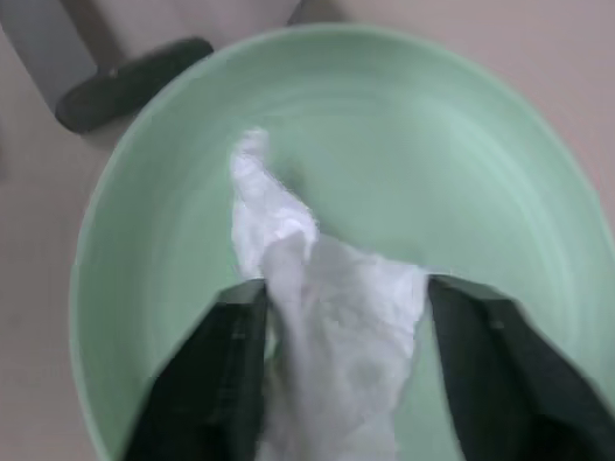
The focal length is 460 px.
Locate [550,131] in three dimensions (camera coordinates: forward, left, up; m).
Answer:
(0.195, -0.101, 0.041)

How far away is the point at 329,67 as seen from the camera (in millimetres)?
170

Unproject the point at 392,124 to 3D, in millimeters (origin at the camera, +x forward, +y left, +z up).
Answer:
(184, -34, 42)

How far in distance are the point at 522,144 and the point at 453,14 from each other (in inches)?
2.89

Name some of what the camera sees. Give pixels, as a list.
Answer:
- crumpled white tissue (323,316)

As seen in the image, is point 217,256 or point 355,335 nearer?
point 355,335

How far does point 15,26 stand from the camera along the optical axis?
13.5 centimetres

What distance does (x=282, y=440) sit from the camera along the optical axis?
0.098 m

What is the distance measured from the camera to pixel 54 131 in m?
0.145

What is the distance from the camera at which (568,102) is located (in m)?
0.226

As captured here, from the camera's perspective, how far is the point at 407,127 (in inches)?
7.32

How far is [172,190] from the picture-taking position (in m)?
0.144

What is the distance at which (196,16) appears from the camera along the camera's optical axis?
0.561ft

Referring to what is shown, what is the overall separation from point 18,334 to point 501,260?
0.172 meters

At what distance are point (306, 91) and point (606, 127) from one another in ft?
0.519

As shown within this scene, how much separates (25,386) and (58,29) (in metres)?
0.105

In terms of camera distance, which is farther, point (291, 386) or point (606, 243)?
point (606, 243)

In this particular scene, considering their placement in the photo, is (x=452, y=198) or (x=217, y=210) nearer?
(x=217, y=210)
